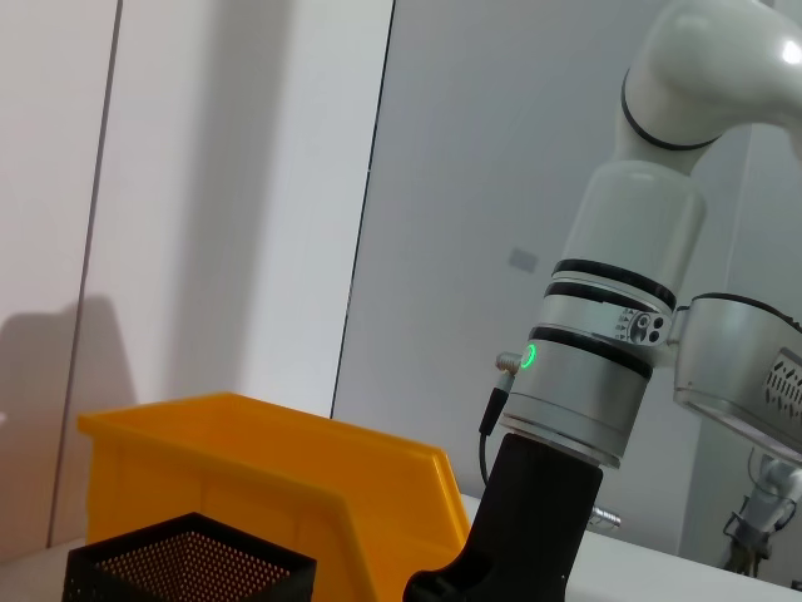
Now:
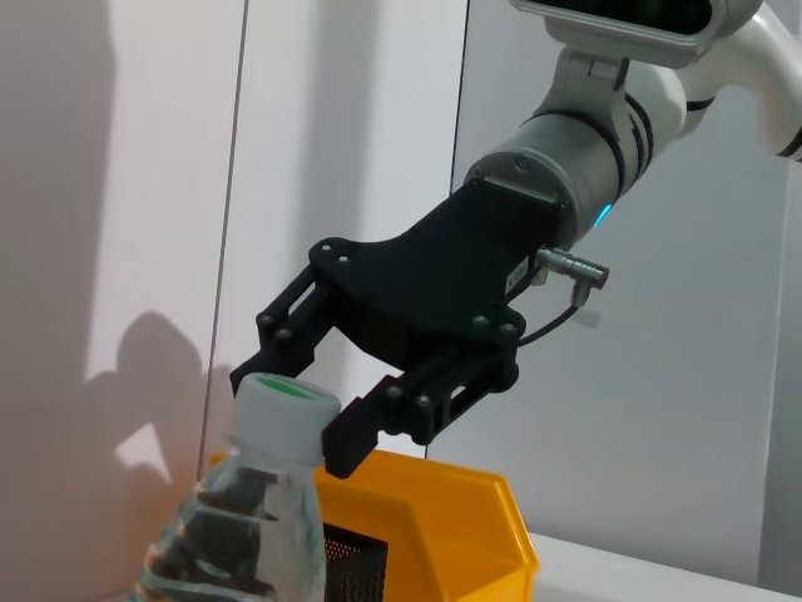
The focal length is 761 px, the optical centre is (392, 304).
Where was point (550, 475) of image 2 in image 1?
[469, 427]
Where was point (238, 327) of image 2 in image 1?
[120, 250]
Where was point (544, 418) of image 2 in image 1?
[466, 365]
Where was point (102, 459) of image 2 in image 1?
out of view
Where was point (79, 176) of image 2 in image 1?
out of view
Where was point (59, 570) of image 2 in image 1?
out of view
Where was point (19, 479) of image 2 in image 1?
out of view
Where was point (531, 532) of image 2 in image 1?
hidden
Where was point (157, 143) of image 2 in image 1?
out of view
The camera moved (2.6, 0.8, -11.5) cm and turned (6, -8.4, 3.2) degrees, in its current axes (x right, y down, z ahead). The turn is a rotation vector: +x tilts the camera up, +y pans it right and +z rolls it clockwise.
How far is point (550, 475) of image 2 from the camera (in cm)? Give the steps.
Match in image 1: (469, 427)
Lens distortion: small
With the camera's turn undone = (469, 427) rotated by (-6, 8.4, -3.2) degrees = (597, 507)
Parallax in x = 597 − 550 = 47 px
Pixels from centre = 597 − 392 = 205 px
Depth = (focal length × move right − pixels from centre × move ahead) ÷ parallax = (761 × 2.6 − 205 × (-11.5)) ÷ 47 = (1978.6 − (-2357.5)) ÷ 47 = 4336.1 ÷ 47 = 92.3 cm
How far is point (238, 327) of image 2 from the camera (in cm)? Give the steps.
Match in image 1: (120, 250)
Lens distortion: small
With the camera's turn undone = (120, 250) rotated by (-6, 8.4, -3.2) degrees = (240, 342)
Parallax in y = 342 − 327 = 15 px
Pixels from centre = 342 − 304 = 38 px
Depth = (focal length × move down − pixels from centre × move ahead) ÷ parallax = (761 × 0.8 − 38 × (-11.5)) ÷ 15 = (608.8 − (-437)) ÷ 15 = 1045.8 ÷ 15 = 69.7 cm
